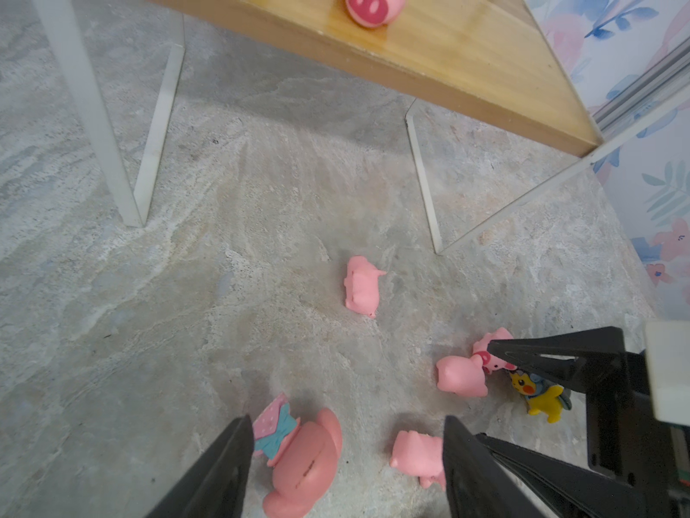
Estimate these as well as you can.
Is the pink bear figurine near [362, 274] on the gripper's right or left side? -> right
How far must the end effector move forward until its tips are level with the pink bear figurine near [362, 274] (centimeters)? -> 14.7
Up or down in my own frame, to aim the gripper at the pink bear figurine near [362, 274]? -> down
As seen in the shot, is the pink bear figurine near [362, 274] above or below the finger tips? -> above
